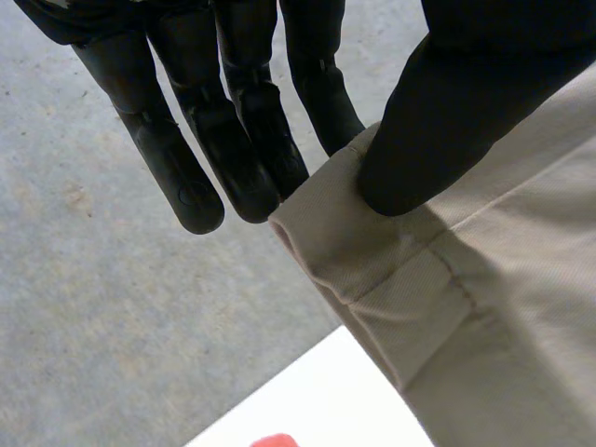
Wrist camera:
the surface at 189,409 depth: 0.566 metres
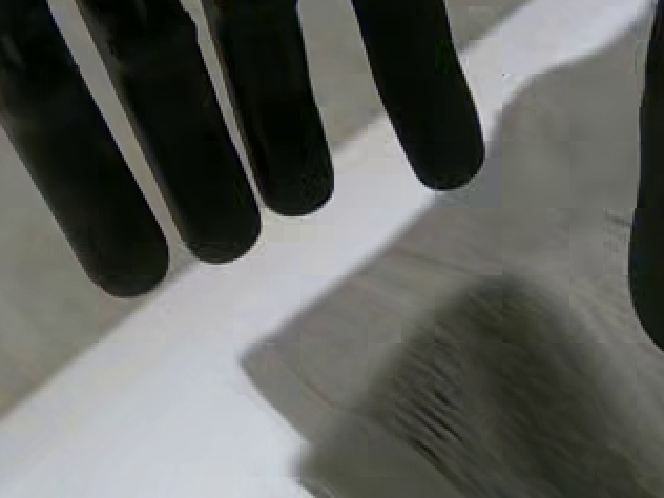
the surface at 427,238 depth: 0.440 metres
